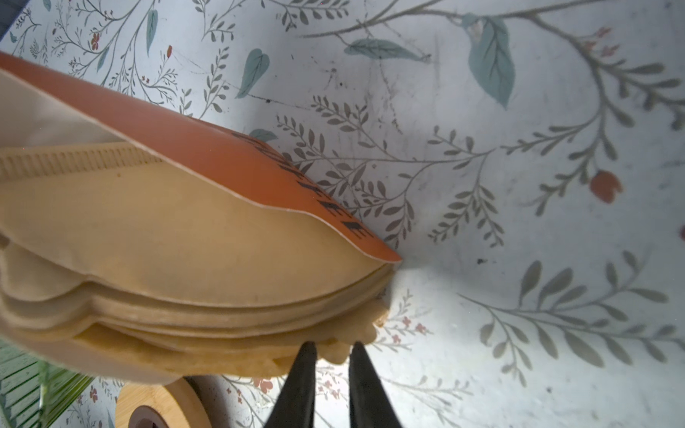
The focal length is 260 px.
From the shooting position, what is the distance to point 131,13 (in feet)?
0.68

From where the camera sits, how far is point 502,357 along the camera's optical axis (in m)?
0.11

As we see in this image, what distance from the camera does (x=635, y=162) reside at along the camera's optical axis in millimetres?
91

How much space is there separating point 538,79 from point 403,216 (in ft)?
0.23

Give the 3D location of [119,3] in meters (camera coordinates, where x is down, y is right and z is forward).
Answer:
(-0.172, -0.195, 0.213)

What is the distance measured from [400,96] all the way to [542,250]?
0.09 m

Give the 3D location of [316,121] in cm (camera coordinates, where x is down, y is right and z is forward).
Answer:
(-4.8, -1.5, 14.1)

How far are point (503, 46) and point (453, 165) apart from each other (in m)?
0.05

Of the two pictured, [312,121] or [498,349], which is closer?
[498,349]

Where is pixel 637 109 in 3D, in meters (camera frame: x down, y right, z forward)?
(-0.033, 0.100, 0.090)

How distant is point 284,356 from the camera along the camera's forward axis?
0.307 feet

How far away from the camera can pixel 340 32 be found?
0.434 feet

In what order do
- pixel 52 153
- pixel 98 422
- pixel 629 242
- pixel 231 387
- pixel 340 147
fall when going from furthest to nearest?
pixel 98 422
pixel 231 387
pixel 340 147
pixel 629 242
pixel 52 153

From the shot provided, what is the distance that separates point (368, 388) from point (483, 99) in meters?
0.11

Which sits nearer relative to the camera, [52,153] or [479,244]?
[52,153]

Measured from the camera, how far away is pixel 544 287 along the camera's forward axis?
103 millimetres

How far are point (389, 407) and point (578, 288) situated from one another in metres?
0.09

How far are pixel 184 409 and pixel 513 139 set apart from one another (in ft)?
0.75

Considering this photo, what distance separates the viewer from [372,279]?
113 mm

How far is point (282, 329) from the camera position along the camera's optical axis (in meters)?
0.09

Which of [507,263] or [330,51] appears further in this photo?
[330,51]

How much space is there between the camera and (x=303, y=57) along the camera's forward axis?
14.2 cm

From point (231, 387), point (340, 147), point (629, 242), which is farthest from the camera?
point (231, 387)
